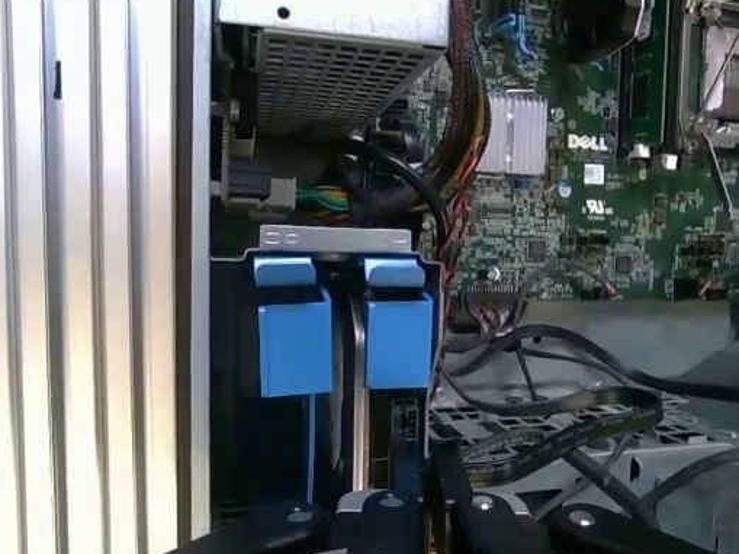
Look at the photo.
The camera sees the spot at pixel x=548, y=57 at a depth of 32.5 cm.
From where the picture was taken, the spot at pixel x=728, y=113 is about 35.4 cm away.
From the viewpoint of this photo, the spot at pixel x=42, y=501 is 29.0 cm away.
